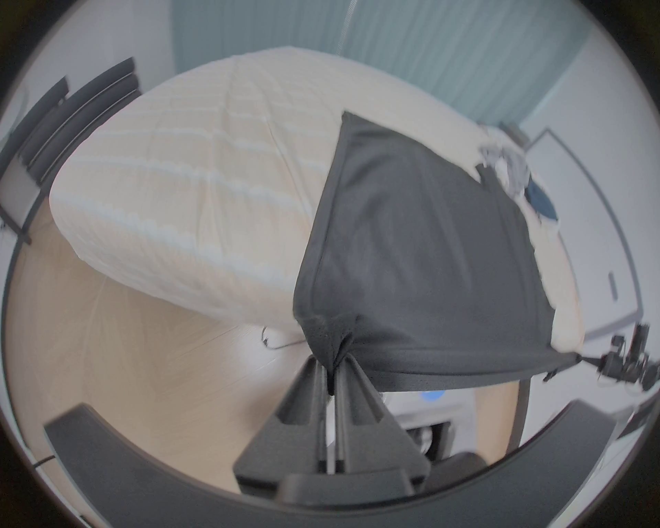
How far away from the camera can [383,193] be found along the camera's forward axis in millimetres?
205

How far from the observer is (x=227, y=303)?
173 millimetres

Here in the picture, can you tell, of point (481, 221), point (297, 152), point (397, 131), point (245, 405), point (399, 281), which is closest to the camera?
point (399, 281)

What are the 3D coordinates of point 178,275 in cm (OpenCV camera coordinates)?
(-15.5, 1.2, 15.1)

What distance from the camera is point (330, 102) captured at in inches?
11.45

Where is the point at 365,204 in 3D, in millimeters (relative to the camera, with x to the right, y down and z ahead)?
(41, -66, 191)

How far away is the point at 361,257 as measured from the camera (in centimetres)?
17.2

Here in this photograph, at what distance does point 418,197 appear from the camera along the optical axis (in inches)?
8.73

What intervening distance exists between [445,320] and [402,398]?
0.209 meters

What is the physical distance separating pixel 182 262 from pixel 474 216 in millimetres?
406

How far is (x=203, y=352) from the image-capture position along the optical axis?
429 millimetres

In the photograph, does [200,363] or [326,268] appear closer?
[326,268]

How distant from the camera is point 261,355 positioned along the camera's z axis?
47.6 cm

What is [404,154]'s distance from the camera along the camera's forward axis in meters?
0.261

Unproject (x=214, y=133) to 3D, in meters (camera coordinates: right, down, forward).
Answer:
(-0.156, -0.179, 0.185)

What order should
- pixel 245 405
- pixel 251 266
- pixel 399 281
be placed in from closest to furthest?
1. pixel 251 266
2. pixel 399 281
3. pixel 245 405

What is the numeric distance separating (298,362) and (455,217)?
21.32 inches

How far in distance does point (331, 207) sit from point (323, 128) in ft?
0.554

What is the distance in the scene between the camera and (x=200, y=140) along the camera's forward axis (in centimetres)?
17.5

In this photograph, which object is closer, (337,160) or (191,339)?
(337,160)

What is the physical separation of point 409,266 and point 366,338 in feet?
0.297

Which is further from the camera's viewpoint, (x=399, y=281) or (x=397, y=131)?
(x=397, y=131)

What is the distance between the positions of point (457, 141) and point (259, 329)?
85.8 cm
